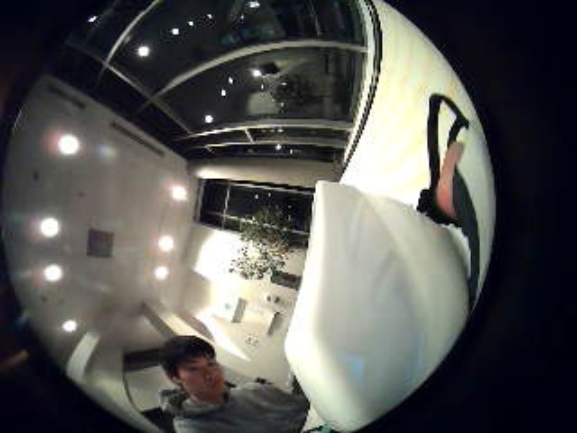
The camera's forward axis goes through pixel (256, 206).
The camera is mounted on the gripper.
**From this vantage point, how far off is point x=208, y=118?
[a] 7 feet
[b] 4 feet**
[a] 7 feet

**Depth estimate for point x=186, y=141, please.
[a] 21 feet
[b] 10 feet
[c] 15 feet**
[b] 10 feet

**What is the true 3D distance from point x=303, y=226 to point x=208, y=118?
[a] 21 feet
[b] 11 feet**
[b] 11 feet

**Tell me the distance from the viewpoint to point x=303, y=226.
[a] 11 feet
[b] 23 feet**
[a] 11 feet

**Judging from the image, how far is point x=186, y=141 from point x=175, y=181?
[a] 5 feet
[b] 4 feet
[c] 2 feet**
[b] 4 feet

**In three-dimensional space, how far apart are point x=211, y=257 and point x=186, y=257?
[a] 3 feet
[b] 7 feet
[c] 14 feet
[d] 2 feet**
[a] 3 feet

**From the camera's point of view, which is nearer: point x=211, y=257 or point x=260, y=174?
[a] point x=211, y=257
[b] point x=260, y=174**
[b] point x=260, y=174

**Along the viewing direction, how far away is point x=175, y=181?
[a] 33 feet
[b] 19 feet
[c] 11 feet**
[c] 11 feet

